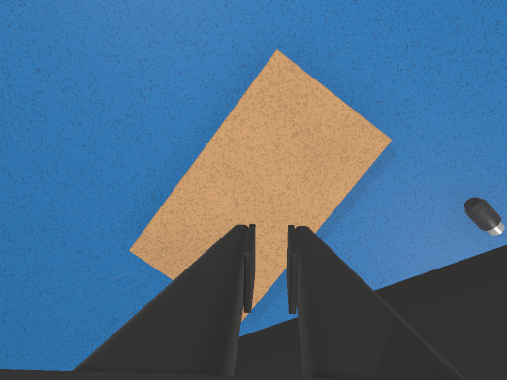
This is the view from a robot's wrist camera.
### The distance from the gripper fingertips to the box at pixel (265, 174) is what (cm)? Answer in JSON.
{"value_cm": 22.4}

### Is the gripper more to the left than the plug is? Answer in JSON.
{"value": true}

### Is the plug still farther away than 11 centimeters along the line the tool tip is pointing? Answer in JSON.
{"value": true}

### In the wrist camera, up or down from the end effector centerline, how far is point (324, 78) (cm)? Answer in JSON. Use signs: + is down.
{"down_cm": -5.6}

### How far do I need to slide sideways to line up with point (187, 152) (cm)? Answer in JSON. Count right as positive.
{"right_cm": -9.0}

